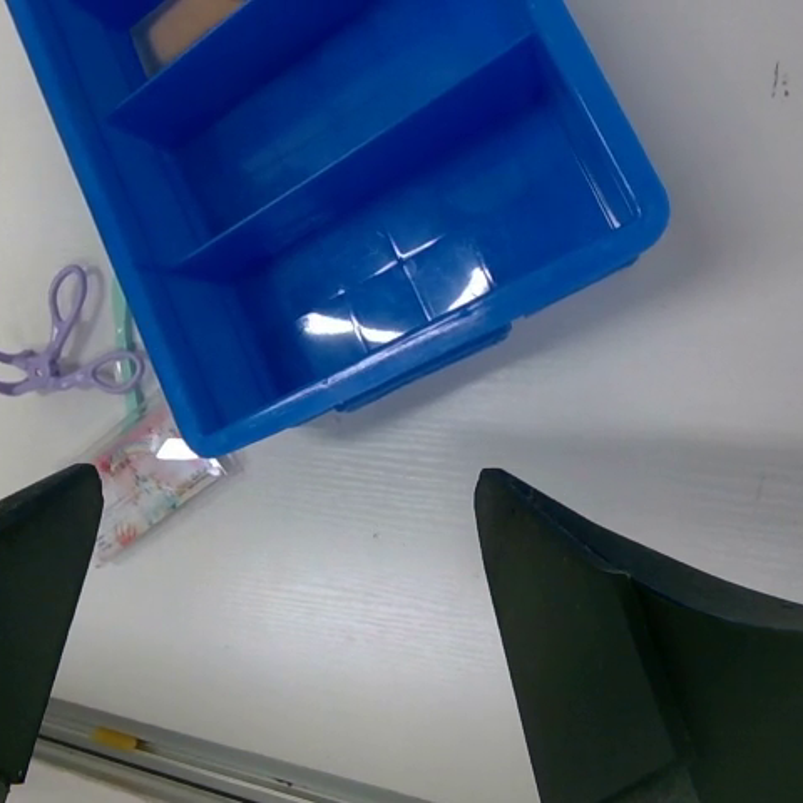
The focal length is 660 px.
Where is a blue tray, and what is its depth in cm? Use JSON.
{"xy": [353, 184], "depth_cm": 29.7}
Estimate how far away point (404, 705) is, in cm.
33.6
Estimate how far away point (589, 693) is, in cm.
8.9
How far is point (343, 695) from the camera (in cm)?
35.0
